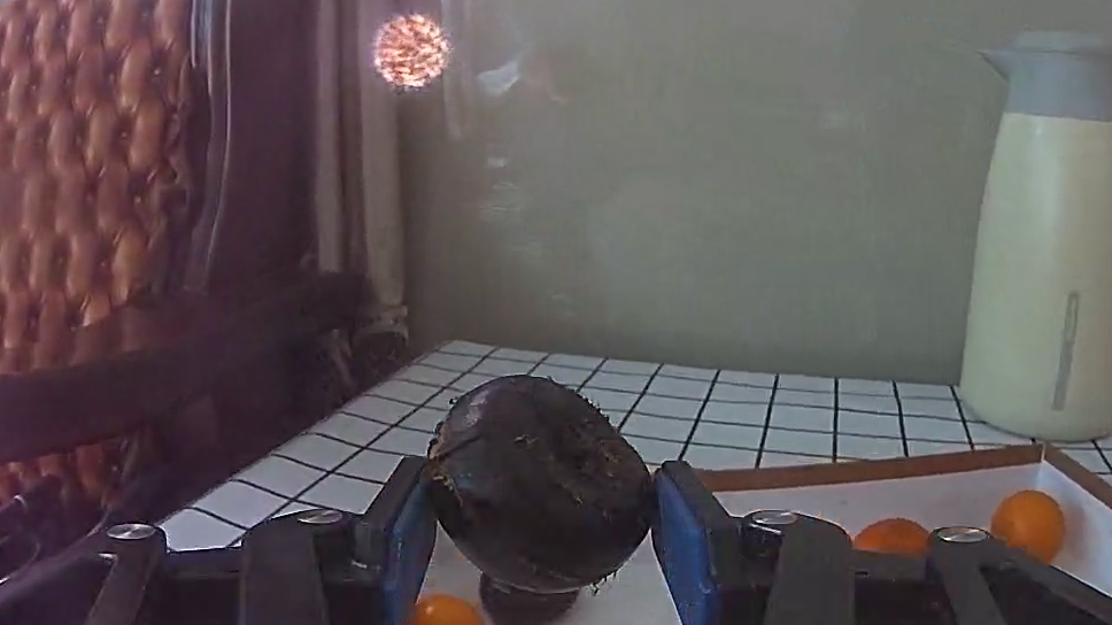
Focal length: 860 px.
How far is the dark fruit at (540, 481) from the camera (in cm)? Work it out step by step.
Real span ≈ 3.4 cm
Endpoints: (463, 553), (608, 420)
Span in pixels = √((608 − 463)² + (553 − 420)²) = 197 px
Distance = focal length × real span / span in pixels = 860 × 3.4 / 197 = 14.8 cm
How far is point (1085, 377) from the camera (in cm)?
48.4
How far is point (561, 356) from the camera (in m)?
0.715
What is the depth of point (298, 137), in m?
0.712
